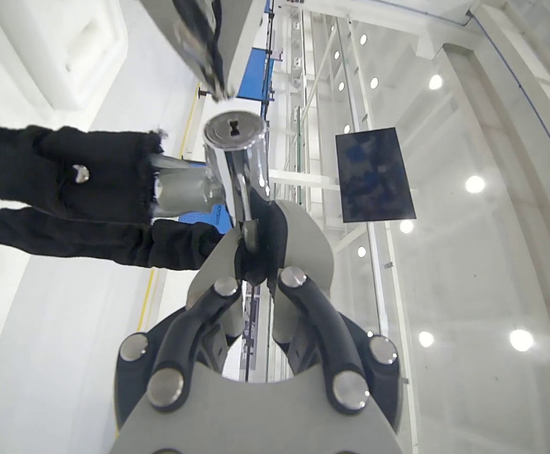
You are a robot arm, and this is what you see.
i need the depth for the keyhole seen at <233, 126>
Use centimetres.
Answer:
8.2
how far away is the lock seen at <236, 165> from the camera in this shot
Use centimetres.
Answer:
8.1
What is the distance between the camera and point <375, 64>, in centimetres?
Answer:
496.3
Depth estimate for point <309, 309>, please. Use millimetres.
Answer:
79
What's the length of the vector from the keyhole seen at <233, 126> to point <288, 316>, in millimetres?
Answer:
67
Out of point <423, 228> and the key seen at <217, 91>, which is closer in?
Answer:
key seen at <217, 91>
